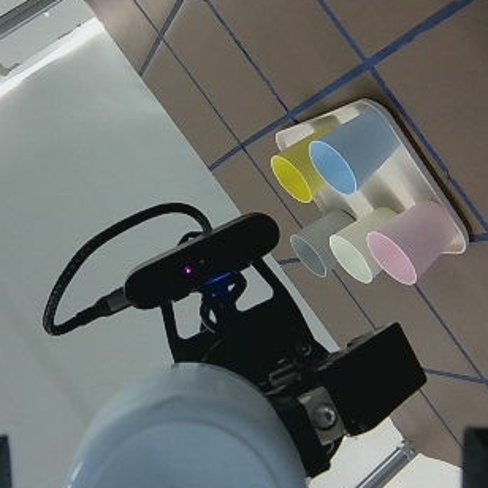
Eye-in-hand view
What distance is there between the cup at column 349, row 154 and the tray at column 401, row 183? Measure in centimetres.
Somewhere around 12.9 cm.
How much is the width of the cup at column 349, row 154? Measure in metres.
Around 0.066 m, I'd say.
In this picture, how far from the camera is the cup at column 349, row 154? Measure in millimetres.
Its depth is about 821 mm.
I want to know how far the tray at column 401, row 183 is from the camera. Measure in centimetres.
Roughly 91.2 cm from the viewpoint.
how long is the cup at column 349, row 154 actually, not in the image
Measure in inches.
It's 3.9 in long.
